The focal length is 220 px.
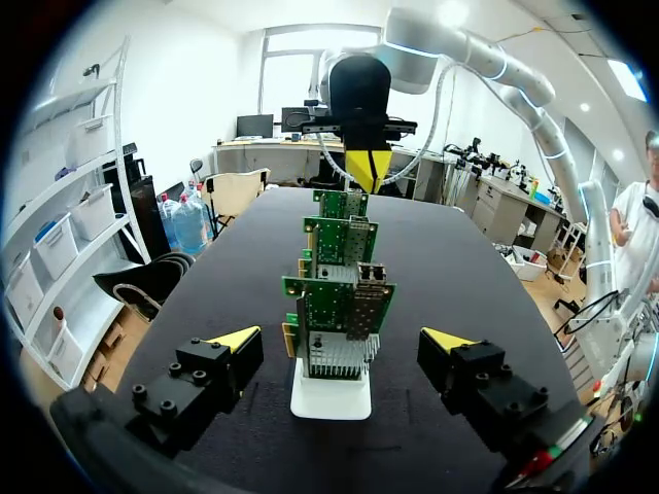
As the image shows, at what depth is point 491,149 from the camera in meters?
2.292

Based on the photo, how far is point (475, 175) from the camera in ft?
5.897

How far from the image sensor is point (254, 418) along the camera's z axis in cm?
15.4

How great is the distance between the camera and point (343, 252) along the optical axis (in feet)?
0.649

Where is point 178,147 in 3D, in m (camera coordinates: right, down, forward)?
(-1.738, -1.123, 1.655)

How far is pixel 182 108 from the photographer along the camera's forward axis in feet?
4.841

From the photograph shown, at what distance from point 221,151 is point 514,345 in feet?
10.468

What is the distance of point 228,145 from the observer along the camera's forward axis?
7.109 feet

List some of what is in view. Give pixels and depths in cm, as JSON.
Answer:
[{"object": "metal port", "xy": [370, 274], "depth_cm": 11.6}]

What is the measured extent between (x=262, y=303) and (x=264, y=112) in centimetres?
334.4

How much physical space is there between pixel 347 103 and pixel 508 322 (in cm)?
40.8

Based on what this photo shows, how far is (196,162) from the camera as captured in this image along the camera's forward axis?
1.795 m

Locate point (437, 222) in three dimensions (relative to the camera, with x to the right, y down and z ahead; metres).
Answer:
(0.277, -0.082, 0.570)

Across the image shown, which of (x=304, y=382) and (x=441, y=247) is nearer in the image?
(x=304, y=382)

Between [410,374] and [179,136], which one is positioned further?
[179,136]

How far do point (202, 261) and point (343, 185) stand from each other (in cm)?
214.3

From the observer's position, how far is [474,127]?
223.6 centimetres
